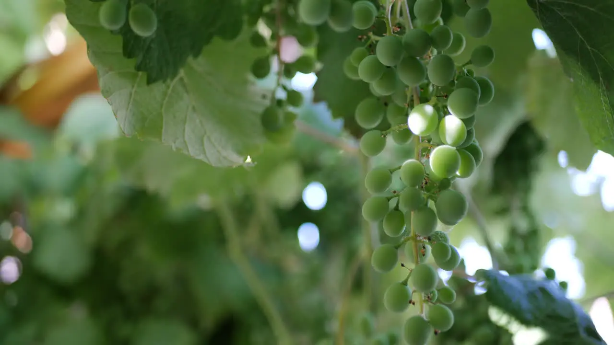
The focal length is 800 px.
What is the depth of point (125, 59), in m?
0.351
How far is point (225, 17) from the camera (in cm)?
37.3
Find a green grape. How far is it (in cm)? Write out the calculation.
Position in the image: (451, 207)
Edges: (450, 224), (451, 189)
Apparent span = sqrt((451 - 450)**2 + (224 - 189)**2) = 35 px
Physical span ~ 1.3 cm
Distance from the camera = focal length * physical span / apparent span = 800 * 1.3 / 35 = 29.7 cm
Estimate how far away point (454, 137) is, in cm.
28.7
